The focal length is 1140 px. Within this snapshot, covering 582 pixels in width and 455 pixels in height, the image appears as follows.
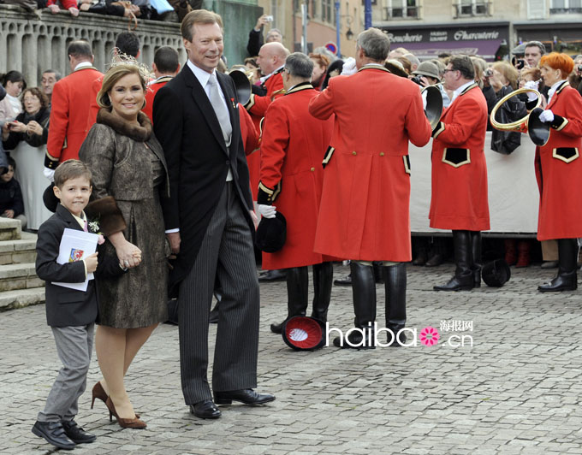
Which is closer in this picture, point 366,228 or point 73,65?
point 366,228

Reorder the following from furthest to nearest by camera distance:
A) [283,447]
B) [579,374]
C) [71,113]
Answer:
1. [71,113]
2. [579,374]
3. [283,447]

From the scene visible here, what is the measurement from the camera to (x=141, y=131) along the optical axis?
5.88m

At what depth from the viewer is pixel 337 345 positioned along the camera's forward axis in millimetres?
8047

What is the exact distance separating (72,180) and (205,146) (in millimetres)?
881

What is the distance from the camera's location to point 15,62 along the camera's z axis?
13789mm

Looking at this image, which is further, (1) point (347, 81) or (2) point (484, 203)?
(2) point (484, 203)

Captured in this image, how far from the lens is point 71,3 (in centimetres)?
1421

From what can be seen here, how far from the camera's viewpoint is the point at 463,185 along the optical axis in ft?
34.9

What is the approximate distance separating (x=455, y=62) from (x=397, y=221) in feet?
10.1

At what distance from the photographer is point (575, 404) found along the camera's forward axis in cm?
619

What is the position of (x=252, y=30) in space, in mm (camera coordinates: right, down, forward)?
(-596, -3089, 17797)

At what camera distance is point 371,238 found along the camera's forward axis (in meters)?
7.88

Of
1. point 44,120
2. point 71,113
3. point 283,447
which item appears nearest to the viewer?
point 283,447

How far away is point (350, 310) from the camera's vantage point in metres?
9.52

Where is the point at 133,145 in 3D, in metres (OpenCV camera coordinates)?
(-0.82, -0.42, 5.88)

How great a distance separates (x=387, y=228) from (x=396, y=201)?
0.67 feet

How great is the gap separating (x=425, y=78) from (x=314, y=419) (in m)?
5.83

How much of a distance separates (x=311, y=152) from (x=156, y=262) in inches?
103

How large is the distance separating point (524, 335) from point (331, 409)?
2.54m

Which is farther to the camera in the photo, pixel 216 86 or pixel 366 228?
pixel 366 228

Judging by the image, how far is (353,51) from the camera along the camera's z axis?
202 feet

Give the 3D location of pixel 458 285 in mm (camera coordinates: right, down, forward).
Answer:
(1571, 543, 10672)
